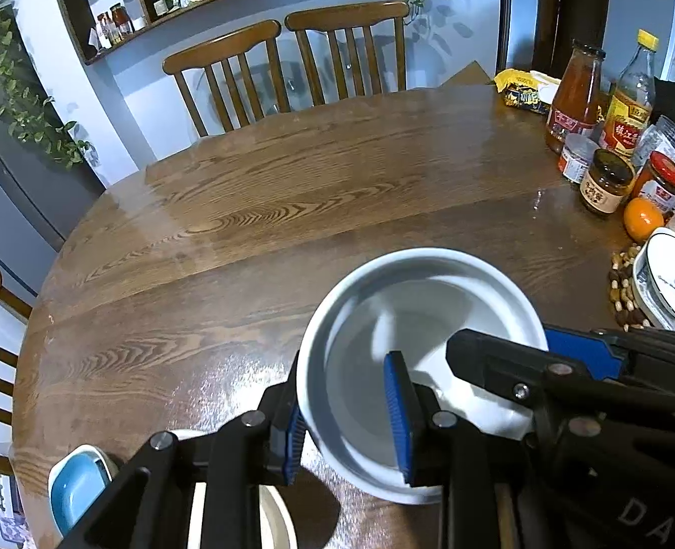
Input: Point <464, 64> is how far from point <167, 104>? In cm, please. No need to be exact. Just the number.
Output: 138
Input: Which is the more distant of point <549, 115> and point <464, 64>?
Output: point <464, 64>
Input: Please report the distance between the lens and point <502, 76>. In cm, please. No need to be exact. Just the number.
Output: 45
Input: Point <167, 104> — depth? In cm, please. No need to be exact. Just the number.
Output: 107
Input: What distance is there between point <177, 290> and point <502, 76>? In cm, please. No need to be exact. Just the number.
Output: 65
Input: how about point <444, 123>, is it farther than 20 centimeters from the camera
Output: Yes.
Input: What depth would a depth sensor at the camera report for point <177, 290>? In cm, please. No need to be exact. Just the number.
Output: 32
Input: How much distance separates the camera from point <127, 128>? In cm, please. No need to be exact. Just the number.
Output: 103
